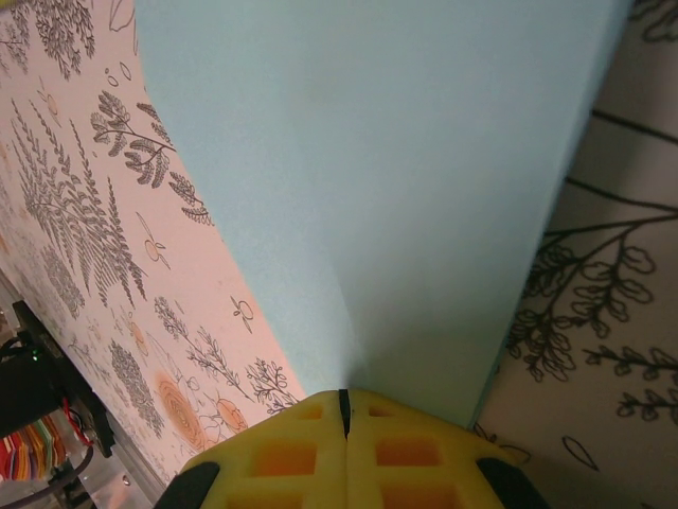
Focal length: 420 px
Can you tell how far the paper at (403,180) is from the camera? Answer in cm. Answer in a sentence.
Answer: The paper at (403,180) sits about 6.3cm away.
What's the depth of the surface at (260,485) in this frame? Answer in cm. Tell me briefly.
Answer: 5.7cm or so.
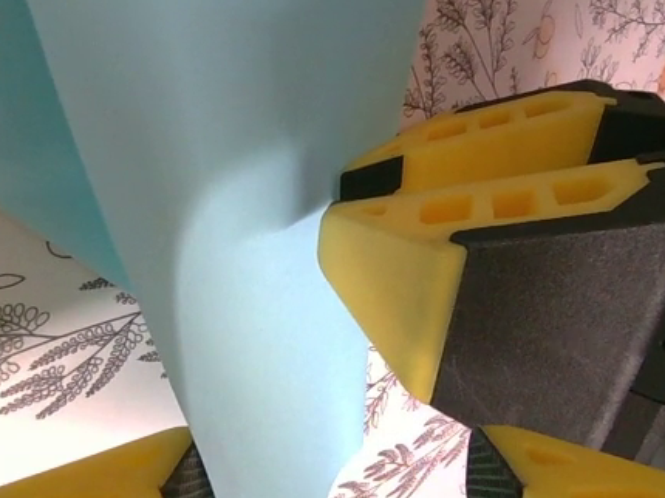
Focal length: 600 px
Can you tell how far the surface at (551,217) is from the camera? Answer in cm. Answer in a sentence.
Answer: The surface at (551,217) sits about 9.9cm away.
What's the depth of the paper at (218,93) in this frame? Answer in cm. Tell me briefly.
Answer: 11.3cm or so.
